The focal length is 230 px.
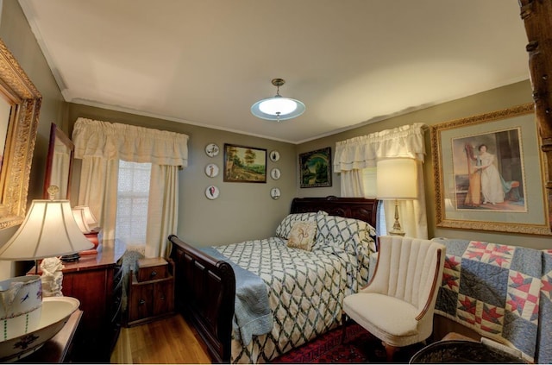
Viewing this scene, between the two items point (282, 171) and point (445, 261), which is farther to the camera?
point (282, 171)

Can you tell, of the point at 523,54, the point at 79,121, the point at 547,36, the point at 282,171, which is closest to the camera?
the point at 547,36

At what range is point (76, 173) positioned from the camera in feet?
8.20

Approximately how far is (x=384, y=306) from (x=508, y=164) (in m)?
1.68

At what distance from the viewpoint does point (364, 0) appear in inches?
49.1

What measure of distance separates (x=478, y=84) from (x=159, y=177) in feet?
11.6

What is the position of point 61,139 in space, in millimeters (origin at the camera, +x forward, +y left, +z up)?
(1935, 1788, 360)

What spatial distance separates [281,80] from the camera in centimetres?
204

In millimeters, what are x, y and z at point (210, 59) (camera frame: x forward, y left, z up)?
(1762, 495, 937)

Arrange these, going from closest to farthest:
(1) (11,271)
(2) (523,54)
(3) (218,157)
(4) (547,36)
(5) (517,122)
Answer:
(4) (547,36) → (1) (11,271) → (2) (523,54) → (5) (517,122) → (3) (218,157)

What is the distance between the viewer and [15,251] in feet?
3.33

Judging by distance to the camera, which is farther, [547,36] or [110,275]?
[110,275]

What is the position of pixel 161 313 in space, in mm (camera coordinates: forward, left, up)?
(2525, 1245, -1428)

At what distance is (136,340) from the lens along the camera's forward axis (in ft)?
7.02

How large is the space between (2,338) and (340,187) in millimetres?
3384

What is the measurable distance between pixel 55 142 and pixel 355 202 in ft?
10.3

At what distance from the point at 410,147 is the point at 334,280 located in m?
1.70

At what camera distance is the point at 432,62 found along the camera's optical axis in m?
1.80

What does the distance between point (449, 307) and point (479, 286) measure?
29cm

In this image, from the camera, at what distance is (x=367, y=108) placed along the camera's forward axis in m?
2.71

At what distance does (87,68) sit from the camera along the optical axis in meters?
1.89

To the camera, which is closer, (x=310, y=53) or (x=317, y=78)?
(x=310, y=53)

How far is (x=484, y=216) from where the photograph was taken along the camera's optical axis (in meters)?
2.20
